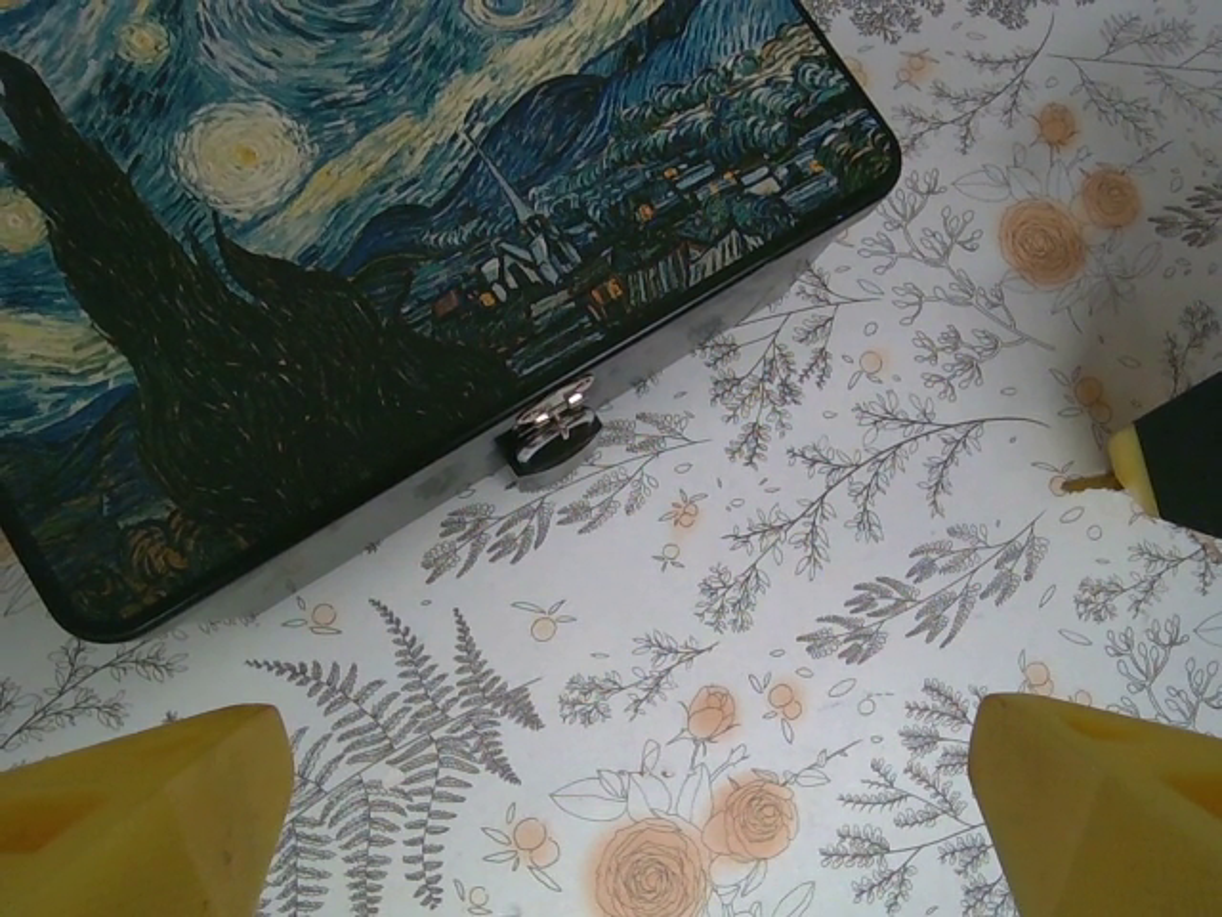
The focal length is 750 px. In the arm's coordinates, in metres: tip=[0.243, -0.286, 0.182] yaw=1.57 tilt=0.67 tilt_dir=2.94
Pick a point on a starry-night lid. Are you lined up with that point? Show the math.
Starry-night lid: pixel (312, 234)
Where the gripper would land if it went straight down: (553, 657)
Error right in the picture ≈ -0.065 m
Error up in the picture ≈ 0.107 m
Picture right, in the arm's axes = (cos(yaw), sin(yaw)) = (cos(1.57), sin(1.57)) = (0.001, 1.000)
Picture up, in the arm's axes = (-sin(yaw), cos(yaw)) = (-1.000, 0.001)
Move = error right * picture right + error up * picture up = -0.065 * (0.001, 1.000) + 0.107 * (-1.000, 0.001) = (-0.107, -0.065) m
Goal = tip + move = (0.243, -0.286) + (-0.107, -0.065) = (0.136, -0.351) m
Distance to move = sqrt((-0.107)^2 + (-0.065)^2) = 0.125 m
Lined up (within 0.02 m)? 0.125 >= 0.02, so no
